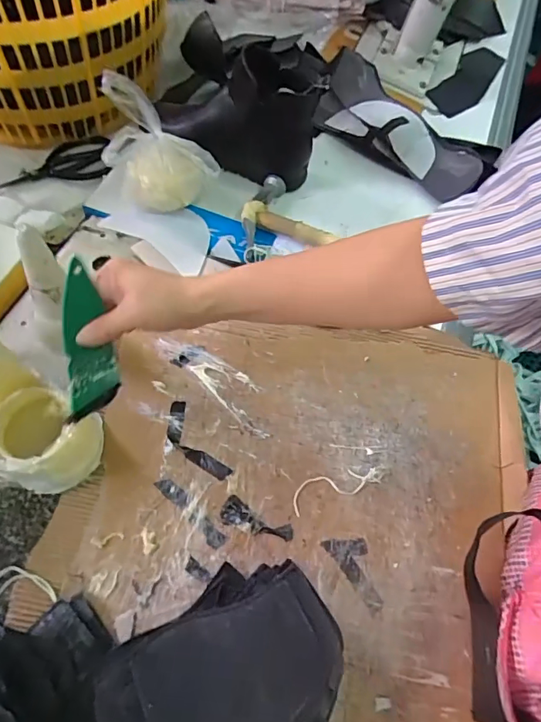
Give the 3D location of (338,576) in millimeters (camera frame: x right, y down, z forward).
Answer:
(59, 188, 409)

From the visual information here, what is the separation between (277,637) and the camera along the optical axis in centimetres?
31.8

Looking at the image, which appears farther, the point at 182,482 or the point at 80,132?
the point at 80,132

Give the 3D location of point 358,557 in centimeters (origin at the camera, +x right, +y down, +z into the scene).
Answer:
(7.8, 17.5, 41.9)

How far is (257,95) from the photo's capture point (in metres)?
0.54

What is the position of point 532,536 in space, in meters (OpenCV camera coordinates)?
(0.205, 0.137, 0.367)

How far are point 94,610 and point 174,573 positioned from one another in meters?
0.07

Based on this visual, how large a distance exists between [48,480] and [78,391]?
0.283 ft

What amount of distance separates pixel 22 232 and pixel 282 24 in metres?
0.72

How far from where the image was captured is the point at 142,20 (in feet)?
2.11

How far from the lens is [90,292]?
1.206 ft

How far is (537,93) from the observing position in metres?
1.49

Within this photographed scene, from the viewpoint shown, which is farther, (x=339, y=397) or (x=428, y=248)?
(x=339, y=397)

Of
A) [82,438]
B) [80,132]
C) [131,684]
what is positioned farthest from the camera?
[80,132]

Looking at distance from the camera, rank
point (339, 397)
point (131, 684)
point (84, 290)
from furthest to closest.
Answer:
point (339, 397) > point (84, 290) > point (131, 684)

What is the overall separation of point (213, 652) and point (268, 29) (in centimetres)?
97.8

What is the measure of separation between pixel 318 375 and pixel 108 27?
0.52 m

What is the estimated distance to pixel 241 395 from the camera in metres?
0.48

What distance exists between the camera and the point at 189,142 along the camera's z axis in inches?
23.21

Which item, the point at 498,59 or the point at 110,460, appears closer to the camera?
the point at 110,460

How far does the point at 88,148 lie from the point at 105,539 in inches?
22.41

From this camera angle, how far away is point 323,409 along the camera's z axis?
0.48m

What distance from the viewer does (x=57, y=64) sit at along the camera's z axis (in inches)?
23.29
